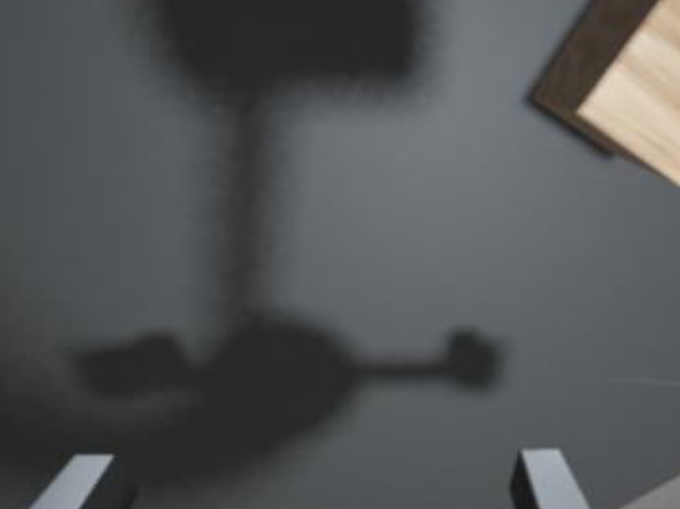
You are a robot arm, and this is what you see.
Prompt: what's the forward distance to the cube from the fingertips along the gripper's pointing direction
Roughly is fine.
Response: Counting only the direction the gripper points, the cube is ahead of the jaw tips by 3 cm.

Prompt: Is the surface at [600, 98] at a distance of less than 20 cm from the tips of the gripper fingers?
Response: Yes.

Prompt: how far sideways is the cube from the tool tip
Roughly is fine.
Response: The lateral shift required before the jaws line up with the cube is 8 cm right.

